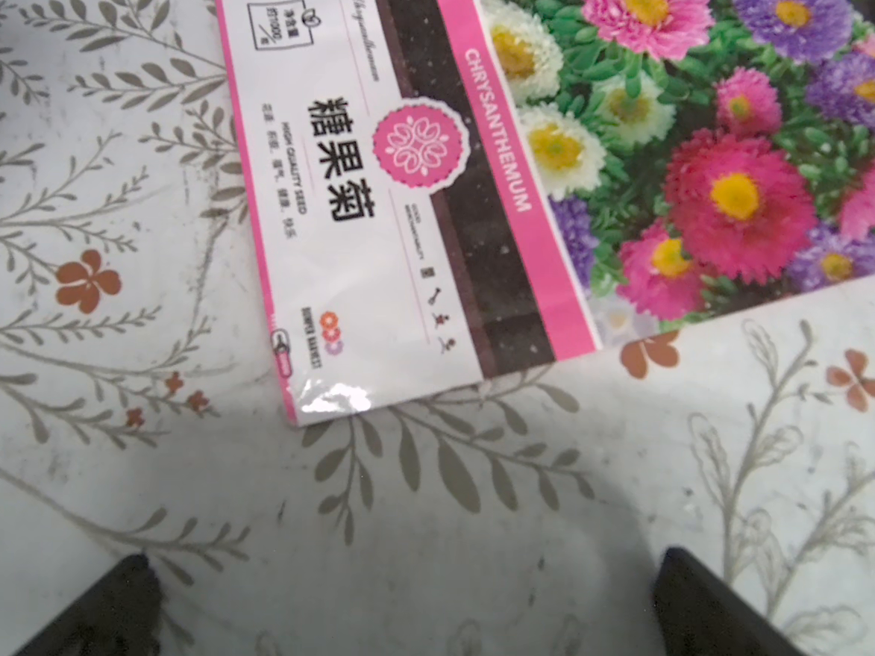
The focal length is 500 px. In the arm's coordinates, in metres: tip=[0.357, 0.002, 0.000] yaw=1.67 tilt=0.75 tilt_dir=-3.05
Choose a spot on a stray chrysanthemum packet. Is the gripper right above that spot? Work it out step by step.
Stray chrysanthemum packet: pixel (574, 134)
Going straight down, the gripper lands at: (397, 579)
Gap right in the picture ≈ 0.041 m
Gap up in the picture ≈ 0.087 m
Picture right, in the arm's axes = (cos(yaw), sin(yaw)) = (cos(1.67), sin(1.67)) = (-0.099, 0.995)
Picture up, in the arm's axes = (-sin(yaw), cos(yaw)) = (-0.995, -0.099)
Move = gap right × picture right + gap up × picture up = 0.041 × (-0.099, 0.995) + 0.087 × (-0.995, -0.099) = (-0.091, 0.032) m
New position = tip + move = (0.357, 0.002) + (-0.091, 0.032) = (0.266, 0.034) m
Length of the move = √((-0.091)² + 0.032²) = 0.096 m
Lined up (within 0.02 m)? 0.096 ≥ 0.02, so no
